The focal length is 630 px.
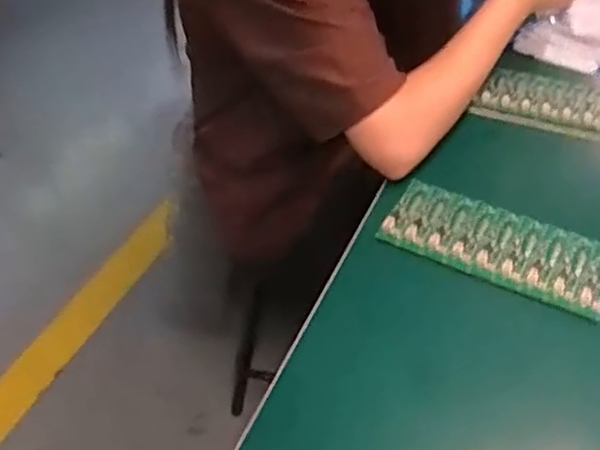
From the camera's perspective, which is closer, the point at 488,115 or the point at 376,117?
the point at 376,117

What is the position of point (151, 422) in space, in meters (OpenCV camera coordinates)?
(-0.286, 0.388, 1.265)

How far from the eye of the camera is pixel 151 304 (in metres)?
1.38

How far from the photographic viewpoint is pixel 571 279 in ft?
1.63

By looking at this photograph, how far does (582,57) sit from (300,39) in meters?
0.38

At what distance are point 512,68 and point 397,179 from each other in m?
0.26

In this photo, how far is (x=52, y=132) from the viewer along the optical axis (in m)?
2.00

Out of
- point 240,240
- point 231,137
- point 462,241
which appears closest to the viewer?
point 462,241

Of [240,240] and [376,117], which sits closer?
[376,117]

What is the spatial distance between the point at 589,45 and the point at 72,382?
114.6cm

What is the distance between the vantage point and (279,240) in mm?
837

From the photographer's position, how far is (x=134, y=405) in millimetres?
1289

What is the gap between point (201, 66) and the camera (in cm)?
70.7

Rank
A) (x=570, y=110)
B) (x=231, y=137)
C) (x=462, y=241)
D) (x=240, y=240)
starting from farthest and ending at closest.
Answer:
(x=240, y=240), (x=231, y=137), (x=570, y=110), (x=462, y=241)

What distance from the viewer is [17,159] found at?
1936 mm

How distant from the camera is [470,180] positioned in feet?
2.34

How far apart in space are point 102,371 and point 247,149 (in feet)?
2.50

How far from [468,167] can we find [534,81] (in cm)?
12.3

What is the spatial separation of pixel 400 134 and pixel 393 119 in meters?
0.02

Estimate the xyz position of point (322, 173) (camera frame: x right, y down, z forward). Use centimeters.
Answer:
(3.1, -6.3, 77.2)

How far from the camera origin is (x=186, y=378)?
4.235ft

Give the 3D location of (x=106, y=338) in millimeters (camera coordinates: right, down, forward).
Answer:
(-400, 238, 1369)

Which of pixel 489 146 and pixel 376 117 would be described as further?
pixel 489 146
